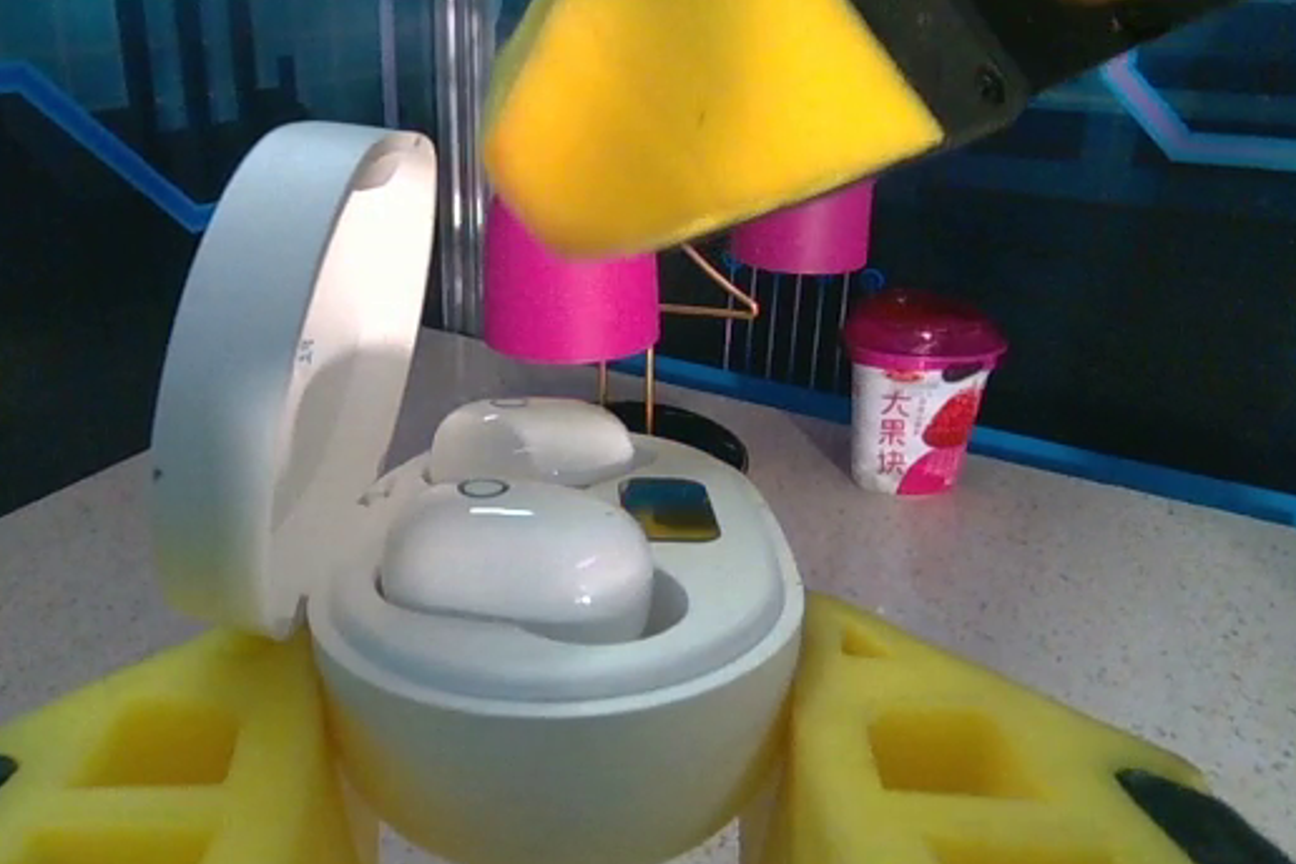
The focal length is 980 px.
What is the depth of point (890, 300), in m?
0.621
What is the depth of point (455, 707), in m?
0.072
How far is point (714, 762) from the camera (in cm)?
7.6
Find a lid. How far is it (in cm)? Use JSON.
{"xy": [257, 305], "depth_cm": 7.8}
